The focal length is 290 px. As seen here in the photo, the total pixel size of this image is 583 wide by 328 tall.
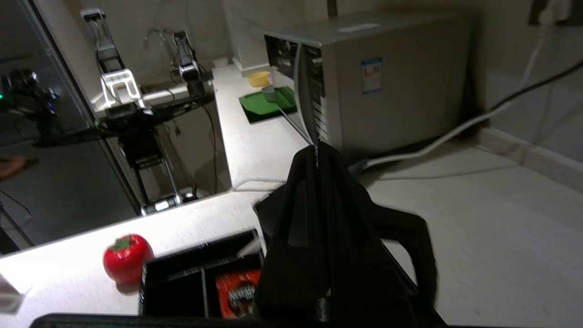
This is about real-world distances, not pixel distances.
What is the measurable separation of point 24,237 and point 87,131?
0.885 m

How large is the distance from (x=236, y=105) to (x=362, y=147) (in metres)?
0.722

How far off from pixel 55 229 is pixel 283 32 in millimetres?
1857

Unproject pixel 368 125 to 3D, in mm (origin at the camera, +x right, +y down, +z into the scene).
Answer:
(161, -81, 604)

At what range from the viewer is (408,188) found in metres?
0.579

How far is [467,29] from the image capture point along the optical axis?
577 millimetres

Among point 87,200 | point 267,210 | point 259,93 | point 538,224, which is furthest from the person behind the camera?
point 87,200

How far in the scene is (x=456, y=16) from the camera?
0.560 meters

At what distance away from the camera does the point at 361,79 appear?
0.557 metres

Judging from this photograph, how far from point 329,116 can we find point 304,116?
0.353ft

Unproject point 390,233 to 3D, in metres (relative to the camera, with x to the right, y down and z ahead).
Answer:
(0.086, 0.060, 0.253)

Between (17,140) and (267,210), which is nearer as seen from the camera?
(267,210)

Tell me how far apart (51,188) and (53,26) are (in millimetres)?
843

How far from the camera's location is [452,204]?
1.736 feet

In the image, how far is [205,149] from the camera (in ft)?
6.174

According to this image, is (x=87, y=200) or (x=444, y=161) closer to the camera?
(x=444, y=161)

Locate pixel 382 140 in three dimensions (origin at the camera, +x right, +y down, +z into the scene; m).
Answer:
(0.199, -0.051, 0.630)

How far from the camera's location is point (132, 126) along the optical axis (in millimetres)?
1253

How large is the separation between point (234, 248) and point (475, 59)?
617 millimetres

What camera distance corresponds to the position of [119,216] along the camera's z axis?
1837mm

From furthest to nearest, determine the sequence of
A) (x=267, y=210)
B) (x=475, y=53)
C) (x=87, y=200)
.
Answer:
(x=87, y=200), (x=475, y=53), (x=267, y=210)

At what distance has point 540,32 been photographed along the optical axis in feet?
1.614

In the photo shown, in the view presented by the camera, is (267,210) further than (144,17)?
No
